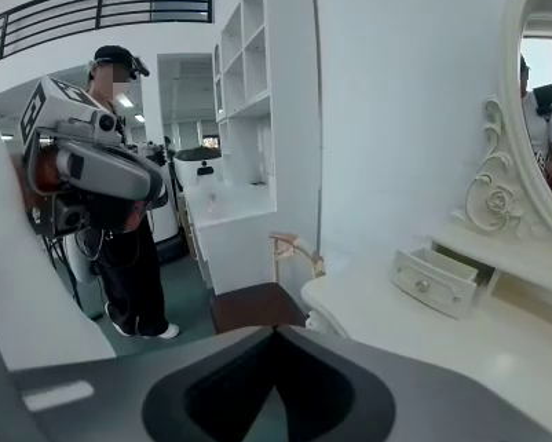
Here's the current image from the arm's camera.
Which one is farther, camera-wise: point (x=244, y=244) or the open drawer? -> point (x=244, y=244)
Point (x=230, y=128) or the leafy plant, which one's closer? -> not in the image
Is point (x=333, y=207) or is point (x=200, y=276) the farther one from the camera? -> point (x=200, y=276)
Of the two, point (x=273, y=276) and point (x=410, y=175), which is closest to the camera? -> point (x=410, y=175)
